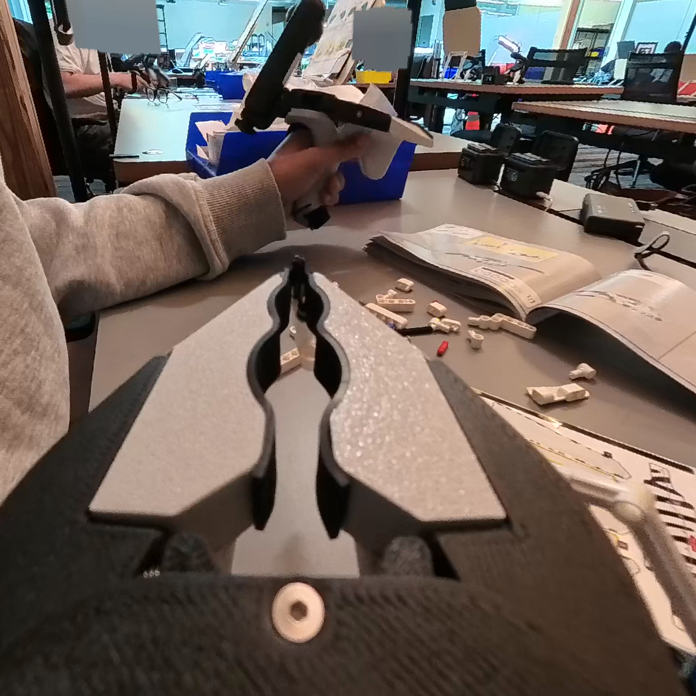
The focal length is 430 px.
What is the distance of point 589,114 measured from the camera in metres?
1.84

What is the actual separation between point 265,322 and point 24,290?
7.12 inches

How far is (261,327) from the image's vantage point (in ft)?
0.34

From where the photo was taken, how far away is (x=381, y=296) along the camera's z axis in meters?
0.37

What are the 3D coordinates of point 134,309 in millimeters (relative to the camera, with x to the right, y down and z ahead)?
(-176, -33, 333)

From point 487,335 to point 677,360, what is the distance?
113 millimetres

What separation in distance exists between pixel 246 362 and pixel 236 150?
0.47m

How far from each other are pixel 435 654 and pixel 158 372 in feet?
0.22

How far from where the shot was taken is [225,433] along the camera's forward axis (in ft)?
0.25

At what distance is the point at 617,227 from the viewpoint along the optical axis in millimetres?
554

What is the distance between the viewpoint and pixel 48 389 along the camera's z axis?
0.21 metres

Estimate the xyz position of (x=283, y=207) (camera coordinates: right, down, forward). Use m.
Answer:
(-0.065, -0.138, 0.403)

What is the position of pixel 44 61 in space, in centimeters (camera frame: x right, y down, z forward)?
(-48.6, -46.0, 60.3)

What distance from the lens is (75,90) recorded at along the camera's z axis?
1704 millimetres

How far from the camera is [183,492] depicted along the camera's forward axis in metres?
0.07

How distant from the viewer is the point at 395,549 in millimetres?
63
